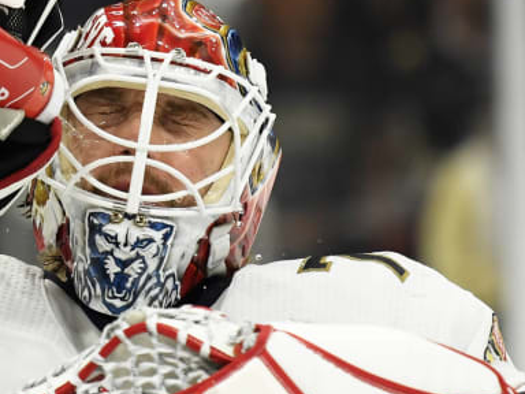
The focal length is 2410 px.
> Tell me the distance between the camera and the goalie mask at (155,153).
2.2 m
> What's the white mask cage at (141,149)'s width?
0.2 m
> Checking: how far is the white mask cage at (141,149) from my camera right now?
2.2 m
